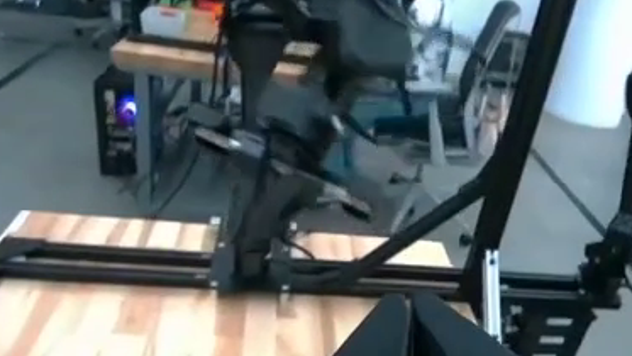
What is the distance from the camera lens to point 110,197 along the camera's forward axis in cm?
282.8

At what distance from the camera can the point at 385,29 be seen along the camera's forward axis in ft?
1.676

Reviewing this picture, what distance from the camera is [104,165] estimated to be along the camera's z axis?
299.1cm

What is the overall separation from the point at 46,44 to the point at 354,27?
195.57 inches

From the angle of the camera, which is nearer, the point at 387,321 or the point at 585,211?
the point at 387,321

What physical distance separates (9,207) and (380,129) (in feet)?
5.805

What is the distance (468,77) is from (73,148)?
2223mm

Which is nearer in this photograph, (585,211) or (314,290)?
(314,290)

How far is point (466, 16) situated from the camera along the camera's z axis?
10.737 ft

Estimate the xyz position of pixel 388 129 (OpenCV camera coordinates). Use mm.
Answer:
(345, -222, 2578)

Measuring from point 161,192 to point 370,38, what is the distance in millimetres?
2546

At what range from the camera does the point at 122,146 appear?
2965 millimetres

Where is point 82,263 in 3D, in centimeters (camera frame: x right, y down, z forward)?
(-36.6, 13.6, 88.1)

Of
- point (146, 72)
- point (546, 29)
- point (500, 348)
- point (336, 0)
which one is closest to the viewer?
point (500, 348)

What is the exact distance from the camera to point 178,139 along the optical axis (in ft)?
10.754

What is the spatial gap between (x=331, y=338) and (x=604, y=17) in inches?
142.29

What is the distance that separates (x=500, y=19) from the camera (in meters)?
2.615

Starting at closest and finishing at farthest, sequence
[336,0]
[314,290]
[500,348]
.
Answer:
[500,348], [336,0], [314,290]

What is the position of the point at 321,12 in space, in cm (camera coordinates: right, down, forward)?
(0.6, -15.2, 52.2)

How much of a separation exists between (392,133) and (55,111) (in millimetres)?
2317

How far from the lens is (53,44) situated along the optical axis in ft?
15.937

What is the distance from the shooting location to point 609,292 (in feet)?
3.068

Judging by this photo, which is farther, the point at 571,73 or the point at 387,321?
the point at 571,73
